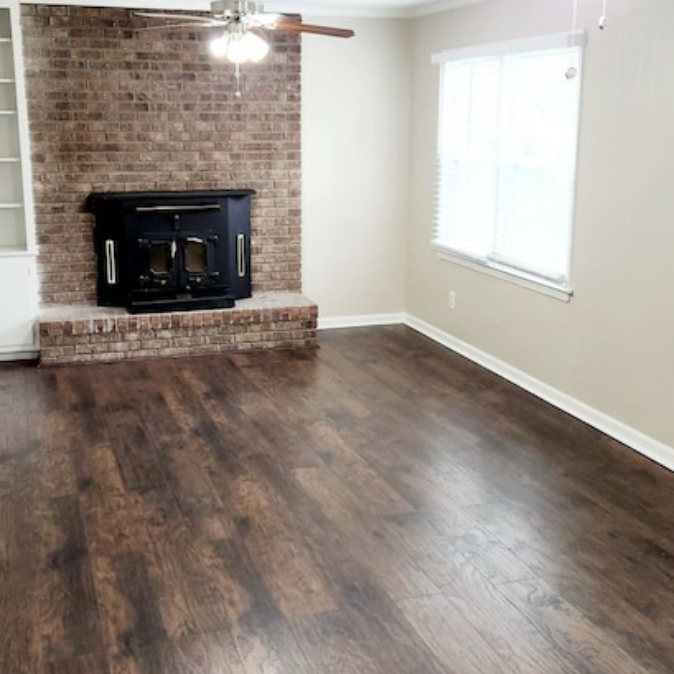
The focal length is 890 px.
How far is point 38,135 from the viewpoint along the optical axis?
582 cm

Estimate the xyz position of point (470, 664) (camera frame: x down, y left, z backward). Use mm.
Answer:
(964, -392, -2695)

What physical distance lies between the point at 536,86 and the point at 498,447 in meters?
2.09

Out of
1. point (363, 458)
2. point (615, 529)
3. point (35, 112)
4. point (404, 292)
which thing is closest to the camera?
point (615, 529)

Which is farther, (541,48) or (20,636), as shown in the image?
(541,48)

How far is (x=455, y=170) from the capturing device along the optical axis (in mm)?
6085

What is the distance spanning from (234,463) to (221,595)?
1155 mm

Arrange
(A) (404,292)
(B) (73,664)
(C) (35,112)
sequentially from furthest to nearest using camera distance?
(A) (404,292)
(C) (35,112)
(B) (73,664)

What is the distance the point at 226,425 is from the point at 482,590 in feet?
6.33

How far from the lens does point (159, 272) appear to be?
606 cm

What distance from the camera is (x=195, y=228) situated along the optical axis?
20.0 feet

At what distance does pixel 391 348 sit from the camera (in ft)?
20.4

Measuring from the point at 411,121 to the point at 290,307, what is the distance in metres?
1.72

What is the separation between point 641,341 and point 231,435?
205 cm

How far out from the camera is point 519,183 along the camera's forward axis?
5305mm

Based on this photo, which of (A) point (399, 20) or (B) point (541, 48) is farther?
(A) point (399, 20)

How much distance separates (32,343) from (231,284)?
1.40 m

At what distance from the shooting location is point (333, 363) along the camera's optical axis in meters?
5.84

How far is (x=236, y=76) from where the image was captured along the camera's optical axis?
5.98 meters

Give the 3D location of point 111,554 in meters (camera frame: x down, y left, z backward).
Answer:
(0.80, 0.83, -3.31)

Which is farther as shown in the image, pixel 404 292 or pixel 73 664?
pixel 404 292

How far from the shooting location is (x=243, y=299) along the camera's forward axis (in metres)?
6.39

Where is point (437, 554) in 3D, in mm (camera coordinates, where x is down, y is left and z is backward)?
(801, -370, -3354)
